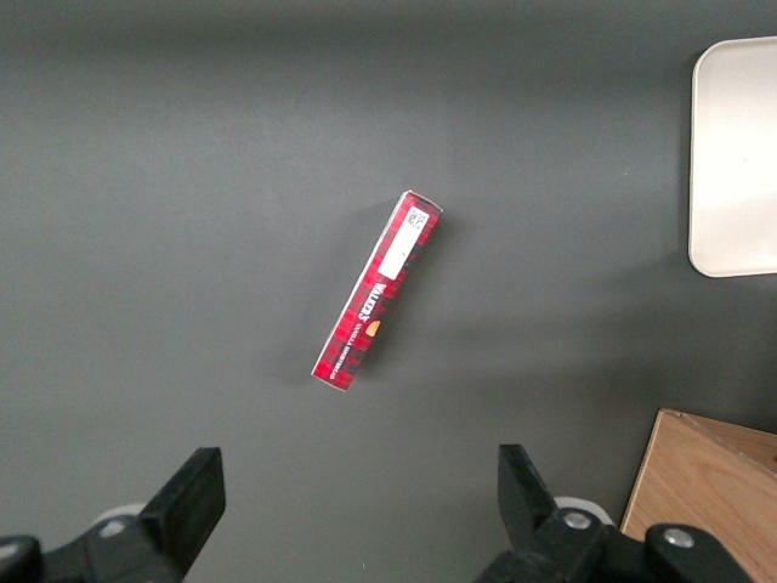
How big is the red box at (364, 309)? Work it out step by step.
Real span ≈ 21.2 cm
Opposite edges: (326, 381), (424, 198)
Span in pixels = sqrt((424 - 326)^2 + (381 - 198)^2) = 208 px
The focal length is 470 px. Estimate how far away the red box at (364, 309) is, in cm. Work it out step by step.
Distance = focal length * real span / span in pixels = 470 * 21.2 / 208 = 47.9 cm
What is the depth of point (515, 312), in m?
0.557
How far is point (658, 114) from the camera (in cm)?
52.6
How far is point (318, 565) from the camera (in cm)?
60.6
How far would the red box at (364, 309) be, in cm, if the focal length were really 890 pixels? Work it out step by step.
Distance = focal length * real span / span in pixels = 890 * 21.2 / 208 = 90.7 cm
